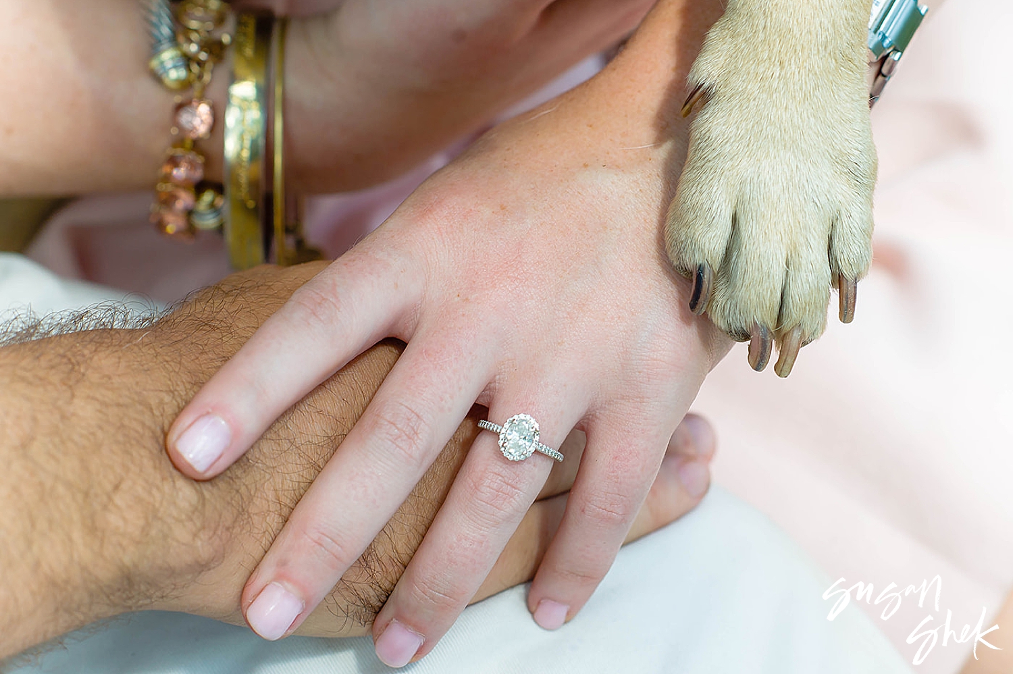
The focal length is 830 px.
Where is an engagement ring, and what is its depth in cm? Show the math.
Location: (520, 438)
Edge pixels: (480, 421), (562, 457)
Size in the image = √((562 - 480)² + (457 - 421)²) = 90 px
Real size ≈ 1.9 cm
Distance = focal length × real size / size in the image = 830 × 1.9 / 90 = 17.5 cm
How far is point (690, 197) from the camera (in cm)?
17.9
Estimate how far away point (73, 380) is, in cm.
15.8
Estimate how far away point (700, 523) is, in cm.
24.0
